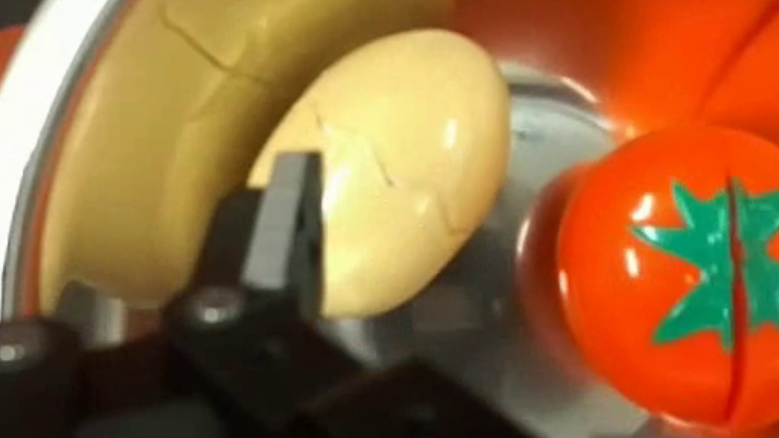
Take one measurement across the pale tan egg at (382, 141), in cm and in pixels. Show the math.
Real size ≈ 4.5 cm
Edges: (337, 61), (449, 260)
Apparent size = √((449 - 337)² + (260 - 61)²) = 228 px
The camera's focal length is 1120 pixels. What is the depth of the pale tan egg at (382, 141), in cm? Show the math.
Distance = focal length × real size / apparent size = 1120 × 4.5 / 228 = 22.1 cm
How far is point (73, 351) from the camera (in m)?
0.107
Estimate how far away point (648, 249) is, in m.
0.217
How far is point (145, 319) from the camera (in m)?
0.218
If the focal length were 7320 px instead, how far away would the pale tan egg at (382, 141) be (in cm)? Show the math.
Distance = focal length × real size / apparent size = 7320 × 4.5 / 228 = 144.5 cm
